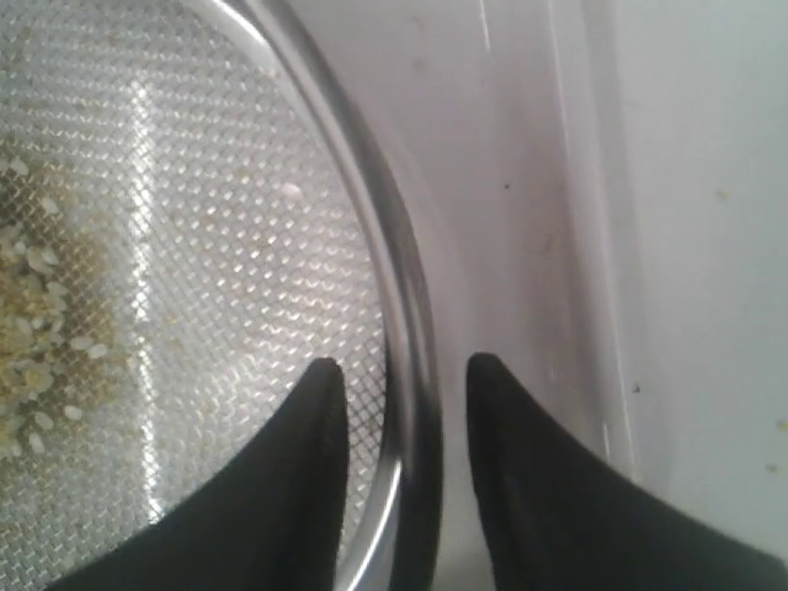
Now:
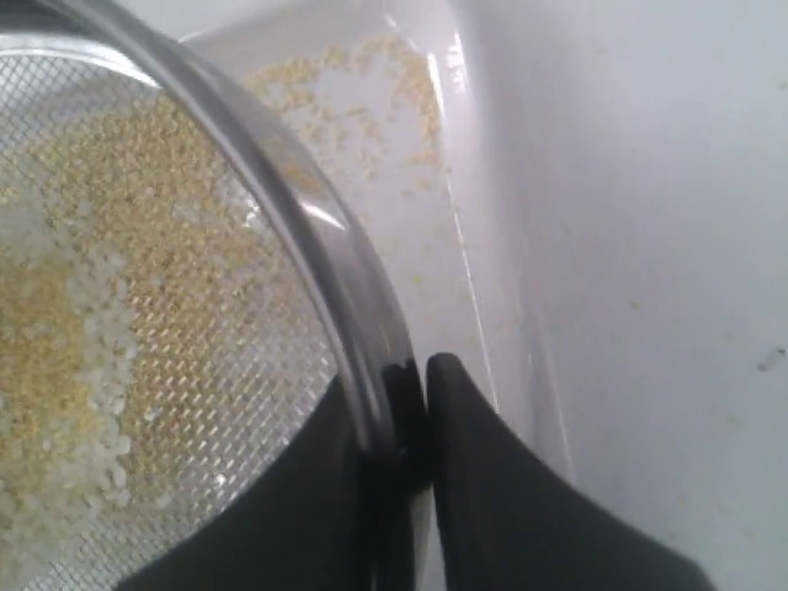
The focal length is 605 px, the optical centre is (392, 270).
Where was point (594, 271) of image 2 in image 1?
[655, 144]
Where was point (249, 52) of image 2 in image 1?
out of view
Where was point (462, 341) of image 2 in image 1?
[484, 251]
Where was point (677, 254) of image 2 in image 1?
[761, 113]
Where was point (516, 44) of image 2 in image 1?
out of view
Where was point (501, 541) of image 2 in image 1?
on the gripper
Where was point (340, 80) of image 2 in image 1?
out of view
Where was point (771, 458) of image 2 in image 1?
out of view
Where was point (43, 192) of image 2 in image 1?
out of view
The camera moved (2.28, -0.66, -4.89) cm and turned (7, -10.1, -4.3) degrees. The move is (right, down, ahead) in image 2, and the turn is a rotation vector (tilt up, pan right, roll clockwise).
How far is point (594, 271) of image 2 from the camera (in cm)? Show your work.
In image 1: (655, 144)
Lens distortion: small
Without the rotation = (655, 144) rotated by (-7, 10.1, 4.3) degrees = (795, 237)
Disparity in x = 795 - 594 = 201 px
Pixels from centre = 795 - 392 = 403 px
Depth = (focal length × move right - pixels from centre × move ahead) / disparity = (605 × 2.28 - 403 × (-4.89)) / 201 = (1379.4 - (-1970.67)) / 201 = 3350.07 / 201 = 16.7 cm
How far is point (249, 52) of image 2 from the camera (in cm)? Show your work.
In image 1: out of view, so can't triangulate
Estimated depth ≈ 19.8 cm
